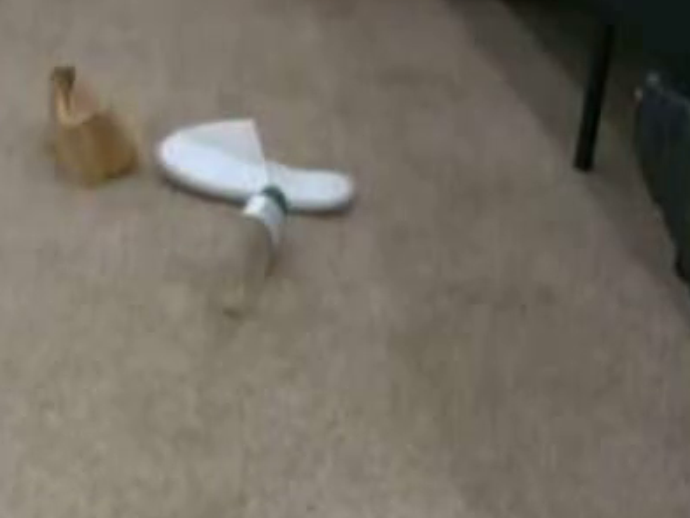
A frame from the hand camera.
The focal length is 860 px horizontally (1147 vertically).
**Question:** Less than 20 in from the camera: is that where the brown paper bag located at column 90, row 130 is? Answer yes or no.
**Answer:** No

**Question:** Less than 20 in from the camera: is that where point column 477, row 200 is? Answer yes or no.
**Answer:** No

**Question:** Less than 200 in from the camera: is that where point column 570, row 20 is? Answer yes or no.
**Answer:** Yes

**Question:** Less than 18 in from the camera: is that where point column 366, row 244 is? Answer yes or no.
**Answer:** No

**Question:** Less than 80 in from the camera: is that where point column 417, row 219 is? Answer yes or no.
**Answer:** Yes

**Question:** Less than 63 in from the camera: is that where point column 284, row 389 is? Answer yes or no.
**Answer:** Yes

